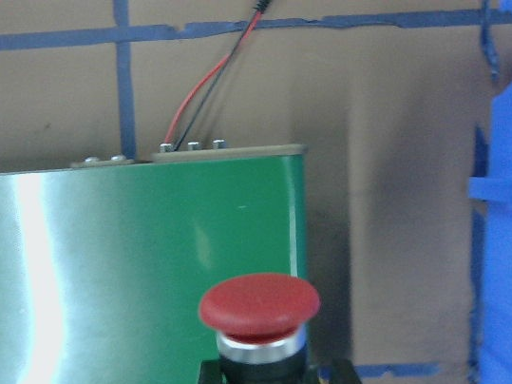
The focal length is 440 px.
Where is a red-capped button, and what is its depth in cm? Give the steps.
Location: (255, 308)
Endpoints: (199, 307), (318, 307)
Size in pixels = 318 - 199 = 119 px
Real size: about 4.1 cm
Depth = focal length * real size / size in pixels = 440 * 4.1 / 119 = 15.2 cm
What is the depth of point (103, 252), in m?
0.239
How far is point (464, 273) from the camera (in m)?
0.310
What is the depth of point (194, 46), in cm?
29.0
